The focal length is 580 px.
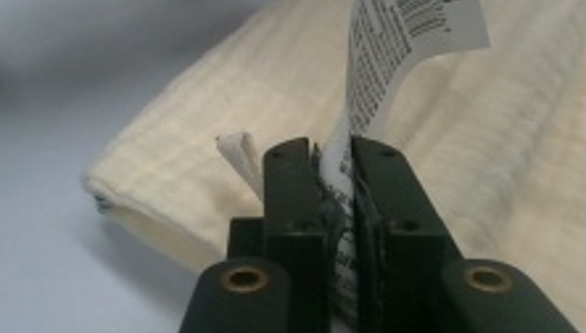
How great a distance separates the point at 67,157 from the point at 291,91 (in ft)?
0.270

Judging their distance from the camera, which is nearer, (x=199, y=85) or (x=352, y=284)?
(x=352, y=284)

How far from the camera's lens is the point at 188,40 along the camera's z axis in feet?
0.738

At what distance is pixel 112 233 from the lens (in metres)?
0.177

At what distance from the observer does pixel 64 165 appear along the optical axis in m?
0.196

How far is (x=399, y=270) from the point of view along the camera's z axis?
0.077 meters

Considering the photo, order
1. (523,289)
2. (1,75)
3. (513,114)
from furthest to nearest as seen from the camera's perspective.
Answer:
1. (1,75)
2. (513,114)
3. (523,289)

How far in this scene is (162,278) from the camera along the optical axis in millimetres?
164

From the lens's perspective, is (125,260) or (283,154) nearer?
(283,154)

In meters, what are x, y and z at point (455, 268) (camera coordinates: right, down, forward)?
(0.021, 0.013, 0.074)

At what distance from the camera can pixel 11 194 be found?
0.631 feet

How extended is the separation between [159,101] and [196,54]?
4.0 centimetres

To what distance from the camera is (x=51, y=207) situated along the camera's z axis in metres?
0.186

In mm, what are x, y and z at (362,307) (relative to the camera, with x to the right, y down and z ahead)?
(10, 21, 86)

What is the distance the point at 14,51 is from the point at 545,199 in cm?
21.1

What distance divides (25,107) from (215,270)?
0.570 ft

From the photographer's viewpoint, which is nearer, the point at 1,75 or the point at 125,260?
the point at 125,260

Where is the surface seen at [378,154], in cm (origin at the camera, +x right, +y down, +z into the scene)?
(1.5, -0.2, 10.1)

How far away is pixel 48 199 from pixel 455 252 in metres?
0.150

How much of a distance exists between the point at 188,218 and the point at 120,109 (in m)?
0.076

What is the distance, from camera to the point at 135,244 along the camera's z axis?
0.173 meters

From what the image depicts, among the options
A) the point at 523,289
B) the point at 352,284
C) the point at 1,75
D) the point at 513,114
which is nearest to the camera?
the point at 523,289

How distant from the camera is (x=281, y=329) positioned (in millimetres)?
63
